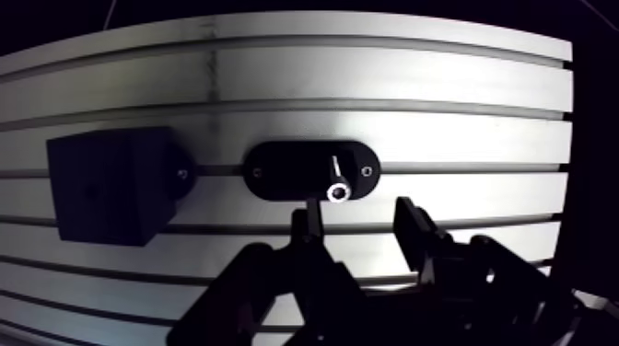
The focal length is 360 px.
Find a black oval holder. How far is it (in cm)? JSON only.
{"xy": [275, 172], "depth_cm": 26.4}
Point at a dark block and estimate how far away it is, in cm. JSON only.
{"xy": [109, 186], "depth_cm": 20.8}
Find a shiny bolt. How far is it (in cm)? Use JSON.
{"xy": [338, 181], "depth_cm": 22.3}
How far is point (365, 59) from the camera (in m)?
0.256
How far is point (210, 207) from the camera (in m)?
0.282
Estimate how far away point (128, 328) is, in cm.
31.1
